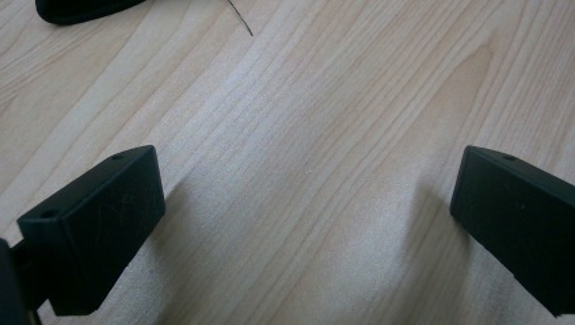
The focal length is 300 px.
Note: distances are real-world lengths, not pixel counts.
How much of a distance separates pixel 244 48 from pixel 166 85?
35 millimetres

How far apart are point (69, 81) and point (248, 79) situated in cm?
6.9

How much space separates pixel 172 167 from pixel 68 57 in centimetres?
6.9

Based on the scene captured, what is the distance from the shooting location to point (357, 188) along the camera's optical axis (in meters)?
0.098

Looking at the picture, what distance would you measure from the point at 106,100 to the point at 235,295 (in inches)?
3.36

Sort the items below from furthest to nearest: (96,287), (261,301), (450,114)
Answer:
(450,114) > (261,301) > (96,287)

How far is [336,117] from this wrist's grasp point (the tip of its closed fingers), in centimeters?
2.1

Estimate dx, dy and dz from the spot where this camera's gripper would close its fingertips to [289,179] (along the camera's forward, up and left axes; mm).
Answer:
(-13, -4, 9)

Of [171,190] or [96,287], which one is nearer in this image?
[96,287]

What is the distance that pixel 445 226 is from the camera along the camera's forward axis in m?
0.093

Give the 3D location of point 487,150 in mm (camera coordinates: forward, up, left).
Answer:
(77, 3, -53)

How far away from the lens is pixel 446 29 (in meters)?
0.126

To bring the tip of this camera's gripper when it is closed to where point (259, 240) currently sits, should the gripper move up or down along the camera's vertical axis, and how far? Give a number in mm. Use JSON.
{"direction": "down", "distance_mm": 22}

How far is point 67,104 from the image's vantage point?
0.109 metres

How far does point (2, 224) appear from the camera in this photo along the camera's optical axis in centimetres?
9.2

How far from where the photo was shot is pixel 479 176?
7.5 centimetres

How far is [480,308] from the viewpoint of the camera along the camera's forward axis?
0.085 m

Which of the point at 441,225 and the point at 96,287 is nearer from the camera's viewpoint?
the point at 96,287

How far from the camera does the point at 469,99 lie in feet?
0.367

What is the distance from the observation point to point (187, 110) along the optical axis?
109mm

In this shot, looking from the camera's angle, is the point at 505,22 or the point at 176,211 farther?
the point at 505,22

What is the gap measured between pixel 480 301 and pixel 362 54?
9.5 centimetres

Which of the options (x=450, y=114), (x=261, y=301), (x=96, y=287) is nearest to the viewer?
(x=96, y=287)

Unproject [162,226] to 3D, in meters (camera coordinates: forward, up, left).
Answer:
(0.093, -0.020, 0.040)

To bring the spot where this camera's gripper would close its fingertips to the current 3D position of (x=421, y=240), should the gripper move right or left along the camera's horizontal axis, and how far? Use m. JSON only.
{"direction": "right", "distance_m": 0.032}

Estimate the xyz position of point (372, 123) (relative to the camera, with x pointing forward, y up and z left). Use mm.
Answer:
(107, 14, -31)
